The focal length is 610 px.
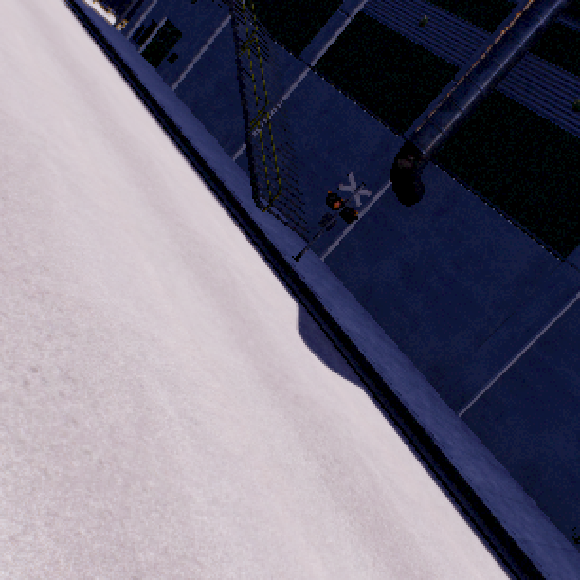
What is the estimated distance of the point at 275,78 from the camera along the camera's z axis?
91.1 feet

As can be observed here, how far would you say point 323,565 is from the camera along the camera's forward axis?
533cm

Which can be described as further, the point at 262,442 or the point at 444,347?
the point at 444,347

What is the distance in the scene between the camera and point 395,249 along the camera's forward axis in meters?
19.6

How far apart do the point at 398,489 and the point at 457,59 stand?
17228 mm

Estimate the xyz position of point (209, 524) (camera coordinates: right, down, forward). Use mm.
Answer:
(-613, 1858, 4755)

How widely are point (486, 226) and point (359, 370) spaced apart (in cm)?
763

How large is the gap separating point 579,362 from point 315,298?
677cm

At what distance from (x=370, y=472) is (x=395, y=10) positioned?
21156 millimetres

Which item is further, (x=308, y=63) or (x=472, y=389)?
(x=308, y=63)

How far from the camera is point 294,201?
77.8 feet

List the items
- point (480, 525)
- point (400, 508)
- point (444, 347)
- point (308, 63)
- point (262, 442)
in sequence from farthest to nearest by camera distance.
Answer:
point (308, 63) > point (444, 347) > point (480, 525) > point (400, 508) > point (262, 442)

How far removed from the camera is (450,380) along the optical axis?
16105 millimetres

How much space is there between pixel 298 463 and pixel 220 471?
1500 millimetres

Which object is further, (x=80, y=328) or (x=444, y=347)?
(x=444, y=347)

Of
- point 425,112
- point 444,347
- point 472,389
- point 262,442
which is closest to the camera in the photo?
point 262,442

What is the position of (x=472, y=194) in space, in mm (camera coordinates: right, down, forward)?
(5703, -2900, 18461)

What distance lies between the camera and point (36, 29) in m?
19.0

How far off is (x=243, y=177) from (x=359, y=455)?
17.7m

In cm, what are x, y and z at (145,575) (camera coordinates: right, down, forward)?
(-90, 182, 386)

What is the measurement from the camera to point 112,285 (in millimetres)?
7473

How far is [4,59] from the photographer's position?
13.1 metres

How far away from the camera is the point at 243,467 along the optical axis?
5.89 m
